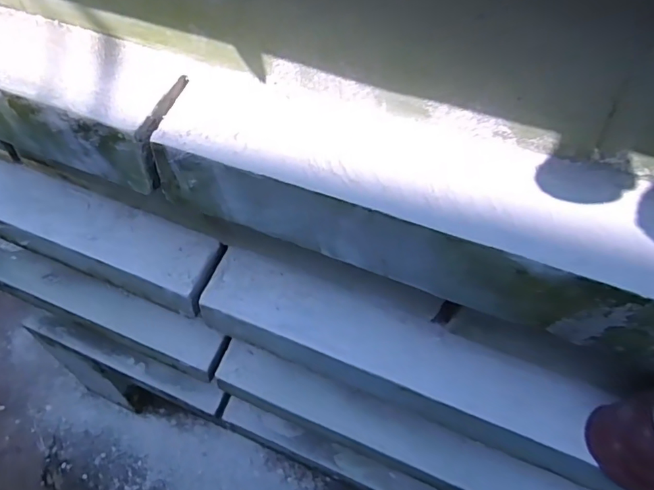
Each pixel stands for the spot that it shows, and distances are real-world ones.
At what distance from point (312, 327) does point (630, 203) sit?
1.084 feet

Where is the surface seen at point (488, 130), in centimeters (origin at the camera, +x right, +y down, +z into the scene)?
(10.8, -7.8, 37.5)

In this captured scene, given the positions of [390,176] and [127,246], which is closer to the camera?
[390,176]

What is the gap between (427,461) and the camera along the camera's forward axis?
786 millimetres

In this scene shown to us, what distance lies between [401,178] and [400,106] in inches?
2.29

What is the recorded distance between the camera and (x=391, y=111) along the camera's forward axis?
38.8 cm

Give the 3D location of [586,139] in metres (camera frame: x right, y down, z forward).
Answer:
(0.161, -0.066, 0.358)

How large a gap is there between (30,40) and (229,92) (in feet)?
0.628

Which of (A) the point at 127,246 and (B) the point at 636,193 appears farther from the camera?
(A) the point at 127,246

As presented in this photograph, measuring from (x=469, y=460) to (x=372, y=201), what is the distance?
0.602 meters

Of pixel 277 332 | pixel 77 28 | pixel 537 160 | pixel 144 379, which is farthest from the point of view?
pixel 144 379

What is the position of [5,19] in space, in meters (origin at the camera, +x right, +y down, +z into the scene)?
(-0.297, -0.210, 0.423)

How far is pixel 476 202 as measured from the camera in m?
0.354

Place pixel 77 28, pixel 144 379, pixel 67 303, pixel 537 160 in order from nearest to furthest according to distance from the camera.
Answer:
pixel 537 160 < pixel 77 28 < pixel 67 303 < pixel 144 379

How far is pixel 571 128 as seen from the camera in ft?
1.164

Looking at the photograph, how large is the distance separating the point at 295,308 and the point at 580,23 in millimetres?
392

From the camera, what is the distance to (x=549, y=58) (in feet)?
1.068

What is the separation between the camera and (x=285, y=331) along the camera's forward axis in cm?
57.7

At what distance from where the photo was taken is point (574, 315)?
0.362 m

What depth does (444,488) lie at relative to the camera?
0.796m

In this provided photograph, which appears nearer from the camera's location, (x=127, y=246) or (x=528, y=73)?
(x=528, y=73)

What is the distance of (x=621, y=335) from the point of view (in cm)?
36.0

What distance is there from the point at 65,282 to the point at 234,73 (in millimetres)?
666
